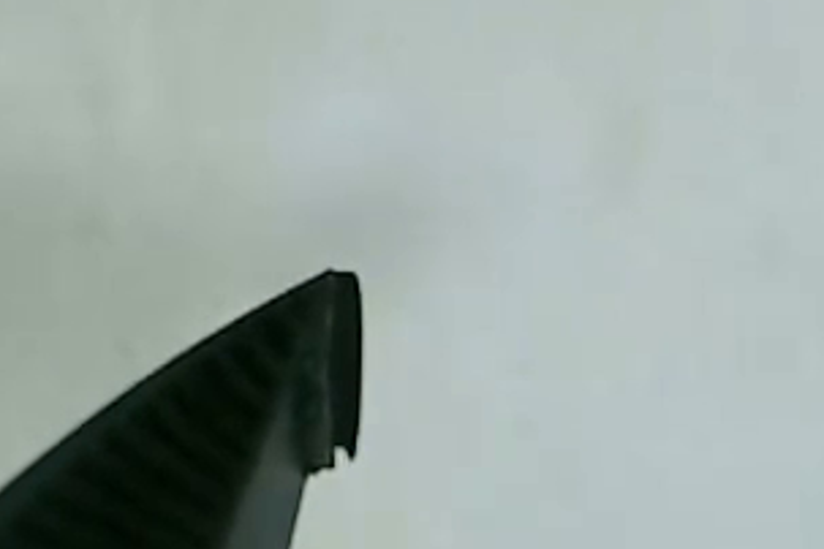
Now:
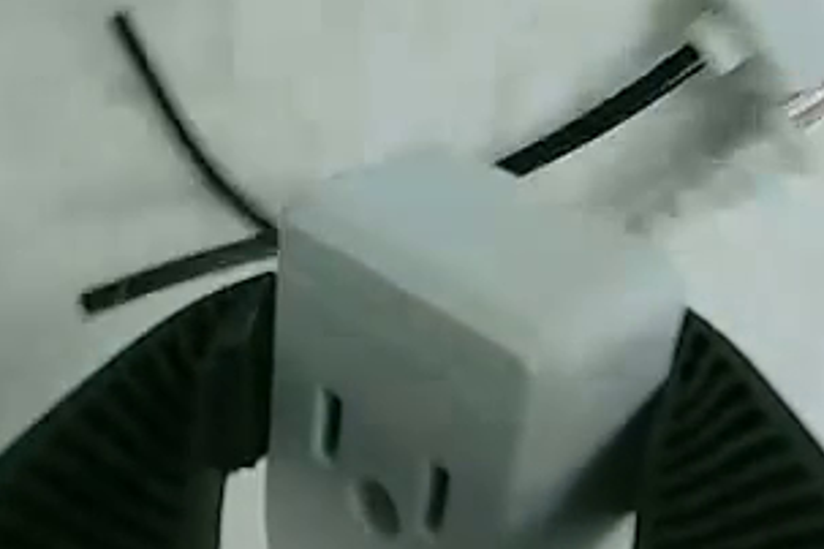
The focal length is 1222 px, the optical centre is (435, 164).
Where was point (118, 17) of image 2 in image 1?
out of view
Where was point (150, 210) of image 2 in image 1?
out of view
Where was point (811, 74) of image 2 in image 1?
out of view
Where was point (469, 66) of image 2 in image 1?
out of view
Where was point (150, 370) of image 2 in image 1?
on the gripper
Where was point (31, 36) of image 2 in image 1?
out of view
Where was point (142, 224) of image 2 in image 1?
out of view
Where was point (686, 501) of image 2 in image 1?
on the gripper
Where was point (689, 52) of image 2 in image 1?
out of view
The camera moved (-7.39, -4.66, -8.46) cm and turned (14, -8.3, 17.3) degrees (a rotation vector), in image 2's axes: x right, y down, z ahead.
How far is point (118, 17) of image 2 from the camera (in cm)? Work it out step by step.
In image 1: out of view, so can't triangulate
Depth ~ 23.9 cm
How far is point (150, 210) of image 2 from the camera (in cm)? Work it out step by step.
In image 1: out of view, so can't triangulate
Depth ~ 24.4 cm
